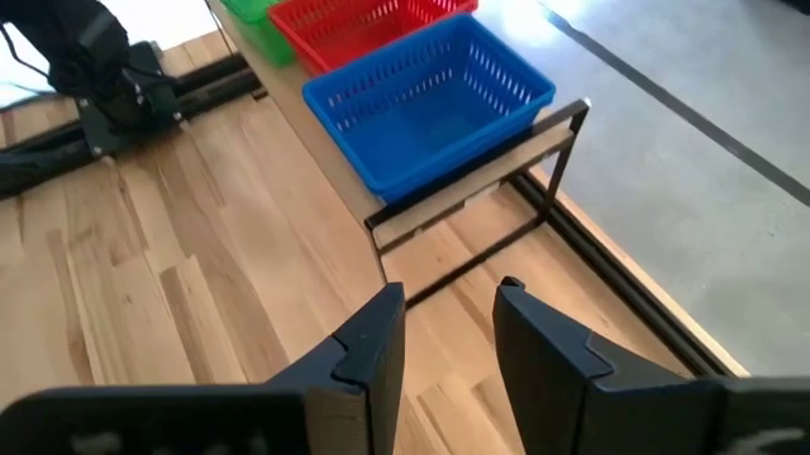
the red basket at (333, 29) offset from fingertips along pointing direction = 422 mm
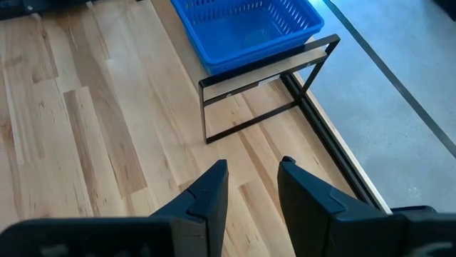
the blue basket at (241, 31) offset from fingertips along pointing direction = 260 mm
